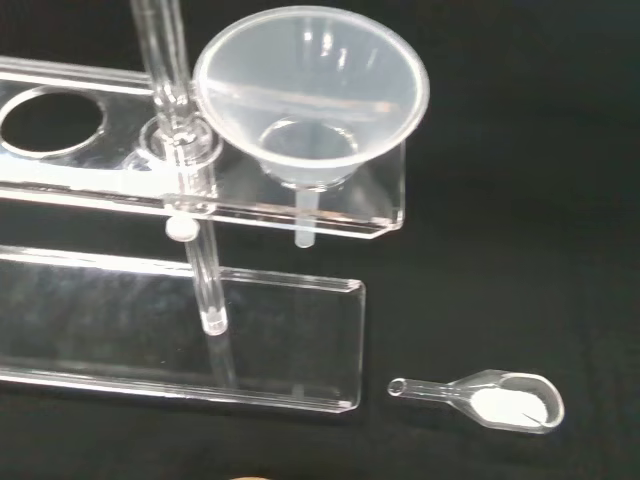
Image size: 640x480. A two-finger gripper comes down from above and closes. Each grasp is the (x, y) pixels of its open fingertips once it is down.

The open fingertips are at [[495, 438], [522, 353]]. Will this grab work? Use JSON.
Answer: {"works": true}

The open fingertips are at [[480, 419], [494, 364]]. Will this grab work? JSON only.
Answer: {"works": true}

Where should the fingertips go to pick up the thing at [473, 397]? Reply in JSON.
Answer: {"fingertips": [[500, 425], [511, 363]]}

